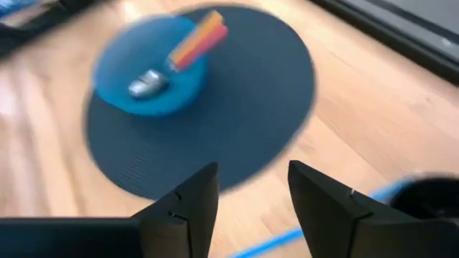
Query: In the wrist view, how should the gripper be shifted to sit in line with the blue bowl at x=136, y=52?
Result: Left: 0.168 m, up: 0.041 m.
Query: Forward gap along the gripper's axis between gripper tips and the thin blue stick at x=294, y=235?
Result: 0.100 m.
Query: For a straight-on approach to the thin blue stick at x=294, y=235, what lateral and vertical repositioning does the gripper need first?
Result: Right: 0.058 m, down: 0.142 m.
Query: In the direction the fingers point, how far is the blue bowl at x=136, y=52 ahead of the jaws?
Result: 0.306 m.
